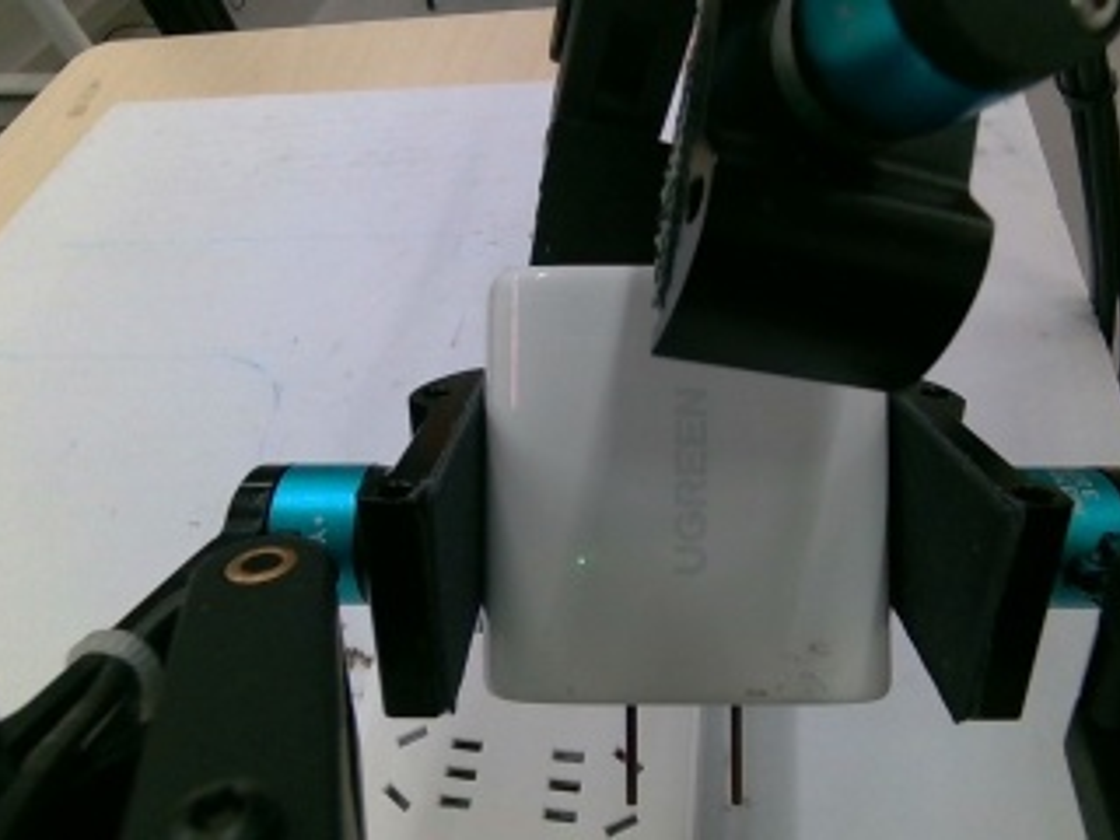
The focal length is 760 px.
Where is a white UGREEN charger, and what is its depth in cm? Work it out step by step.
Pixel: (687, 498)
Opposite edges: (491, 484), (883, 484)
Size in the image = 883 − 491 = 392 px
Real size ≈ 4.0 cm
Depth = focal length × real size / size in the image = 760 × 4.0 / 392 = 7.8 cm
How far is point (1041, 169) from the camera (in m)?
0.316
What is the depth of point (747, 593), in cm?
7.6
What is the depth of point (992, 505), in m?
0.064
